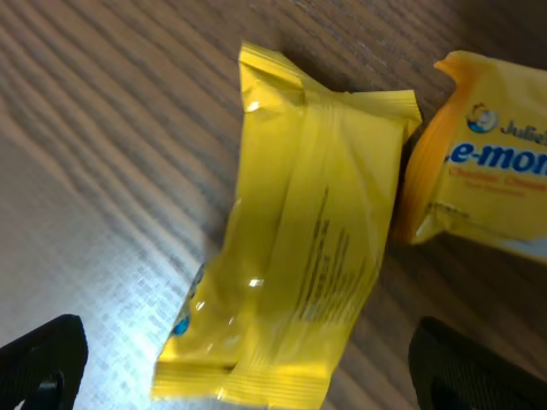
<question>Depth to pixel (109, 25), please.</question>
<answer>143 mm</answer>
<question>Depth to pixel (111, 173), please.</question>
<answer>145 mm</answer>
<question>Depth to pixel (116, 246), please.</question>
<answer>146 mm</answer>
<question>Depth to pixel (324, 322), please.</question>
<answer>115 mm</answer>
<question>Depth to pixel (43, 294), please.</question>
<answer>148 mm</answer>
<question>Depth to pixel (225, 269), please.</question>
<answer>112 mm</answer>
